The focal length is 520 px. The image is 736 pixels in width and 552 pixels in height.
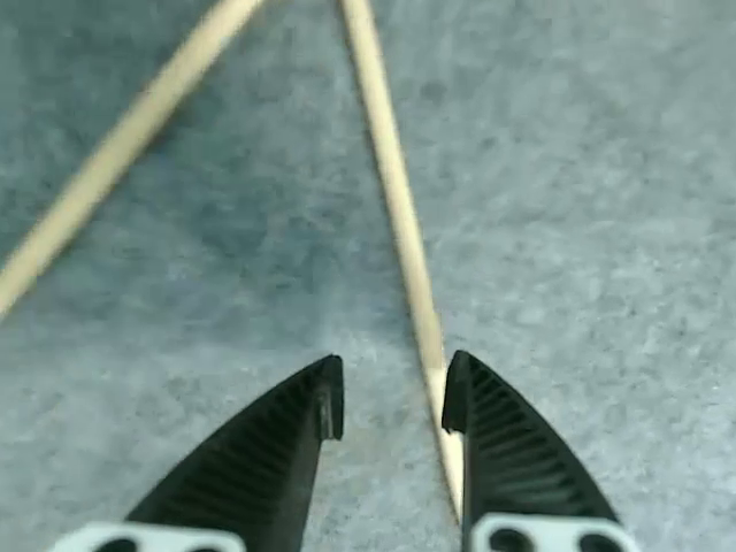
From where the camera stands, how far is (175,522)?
0.08 m

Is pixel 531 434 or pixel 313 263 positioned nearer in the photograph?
pixel 531 434

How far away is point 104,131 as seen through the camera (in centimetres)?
11.3

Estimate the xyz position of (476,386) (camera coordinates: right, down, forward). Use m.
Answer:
(0.021, 0.024, 0.113)

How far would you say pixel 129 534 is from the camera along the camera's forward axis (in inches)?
2.86

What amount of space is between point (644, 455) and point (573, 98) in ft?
0.35

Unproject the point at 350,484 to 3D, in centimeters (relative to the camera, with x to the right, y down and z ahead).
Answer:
(-0.8, 5.6, 13.9)

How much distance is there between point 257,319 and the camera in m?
0.13

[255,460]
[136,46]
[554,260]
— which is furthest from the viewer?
[554,260]

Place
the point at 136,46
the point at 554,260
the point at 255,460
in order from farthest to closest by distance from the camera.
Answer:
the point at 554,260 → the point at 136,46 → the point at 255,460

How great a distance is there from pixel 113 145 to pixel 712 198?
0.15m

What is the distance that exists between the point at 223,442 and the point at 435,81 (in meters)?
0.09

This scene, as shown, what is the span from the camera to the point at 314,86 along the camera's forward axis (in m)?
0.12

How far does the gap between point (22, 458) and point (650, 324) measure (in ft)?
0.54

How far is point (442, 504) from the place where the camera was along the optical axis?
0.478ft

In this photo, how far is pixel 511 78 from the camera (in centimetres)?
12.7

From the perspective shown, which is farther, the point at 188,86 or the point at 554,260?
the point at 554,260

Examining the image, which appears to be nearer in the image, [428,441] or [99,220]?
[99,220]

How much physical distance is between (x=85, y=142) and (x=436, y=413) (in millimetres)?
106

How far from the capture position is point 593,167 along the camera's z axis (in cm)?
13.5

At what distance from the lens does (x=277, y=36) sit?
0.12m

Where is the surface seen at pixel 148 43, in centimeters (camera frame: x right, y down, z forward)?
(-5.0, -5.0, 11.1)

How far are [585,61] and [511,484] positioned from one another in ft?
0.34
